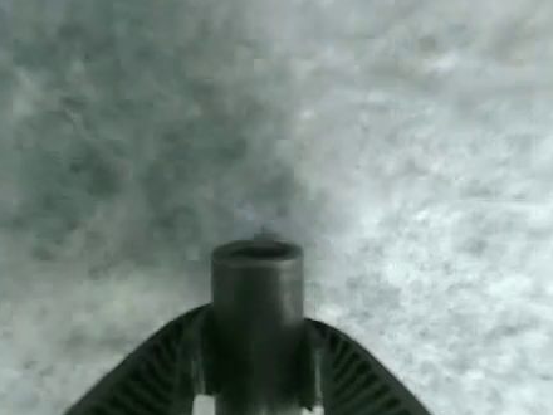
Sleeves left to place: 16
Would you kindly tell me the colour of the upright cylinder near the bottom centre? The cylinder is dark grey, close to black.
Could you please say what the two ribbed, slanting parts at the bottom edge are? They appear to be the fingers of the gripper.
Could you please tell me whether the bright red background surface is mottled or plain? The background surface is mottled, but it is grey and whitish rather than bright red.
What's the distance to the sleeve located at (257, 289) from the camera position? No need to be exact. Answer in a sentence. As far as I can tell, the sleeve located at (257, 289) is 11 centimetres from the camera.
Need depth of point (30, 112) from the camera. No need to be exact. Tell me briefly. Point (30, 112) lies at roughly 13 centimetres from the camera.
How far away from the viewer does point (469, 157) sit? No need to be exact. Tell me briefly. Point (469, 157) has a depth from the camera of 13 centimetres.
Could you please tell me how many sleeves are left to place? 16 sleeves
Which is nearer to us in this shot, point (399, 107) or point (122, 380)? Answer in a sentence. From the camera's viewpoint, the closer of point (399, 107) and point (122, 380) is point (122, 380).
